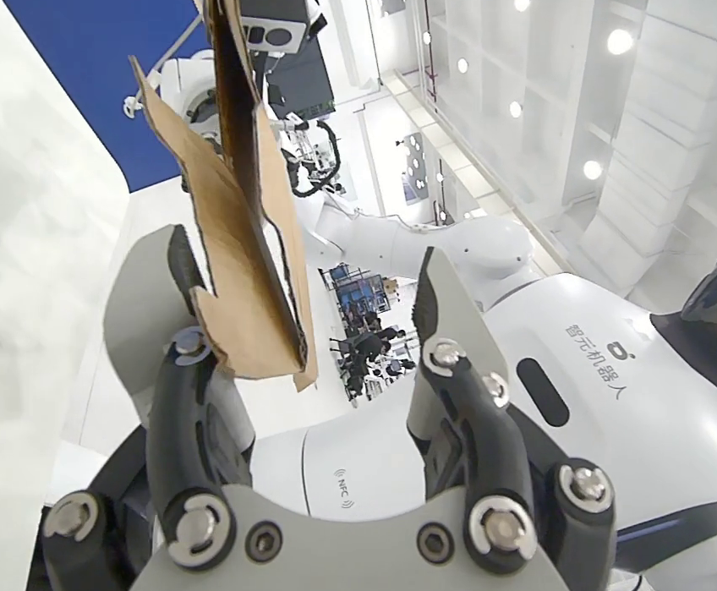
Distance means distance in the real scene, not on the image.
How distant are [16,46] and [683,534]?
84.4cm

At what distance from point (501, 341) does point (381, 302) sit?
5.738 meters

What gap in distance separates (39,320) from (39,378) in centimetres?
5.5

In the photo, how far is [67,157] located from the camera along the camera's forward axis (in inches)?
18.71

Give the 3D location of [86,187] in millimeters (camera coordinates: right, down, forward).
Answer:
(-354, -140, 500)

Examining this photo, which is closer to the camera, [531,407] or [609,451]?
[609,451]

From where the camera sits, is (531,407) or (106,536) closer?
(106,536)

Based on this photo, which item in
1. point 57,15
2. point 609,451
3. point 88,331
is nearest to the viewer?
point 609,451

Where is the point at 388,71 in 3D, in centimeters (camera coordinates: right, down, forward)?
(50.9, -375.2, 647.3)

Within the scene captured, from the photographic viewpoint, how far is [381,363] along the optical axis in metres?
6.037

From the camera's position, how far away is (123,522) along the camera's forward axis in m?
0.072

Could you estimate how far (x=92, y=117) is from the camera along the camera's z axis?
103.9 cm

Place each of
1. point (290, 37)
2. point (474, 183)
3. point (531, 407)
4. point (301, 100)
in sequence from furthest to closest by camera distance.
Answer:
point (474, 183)
point (301, 100)
point (531, 407)
point (290, 37)

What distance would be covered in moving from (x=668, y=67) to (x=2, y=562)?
4.207m

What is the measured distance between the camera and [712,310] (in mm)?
447

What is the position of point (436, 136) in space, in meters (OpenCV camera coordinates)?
(1.265, -2.557, 6.349)

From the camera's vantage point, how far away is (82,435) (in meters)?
1.268

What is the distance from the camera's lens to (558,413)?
37.6 centimetres

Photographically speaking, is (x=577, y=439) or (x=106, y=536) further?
(x=577, y=439)

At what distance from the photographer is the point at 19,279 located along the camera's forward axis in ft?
1.178

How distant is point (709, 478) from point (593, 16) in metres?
4.317

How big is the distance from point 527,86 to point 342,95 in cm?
289.8

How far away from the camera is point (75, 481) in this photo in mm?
751
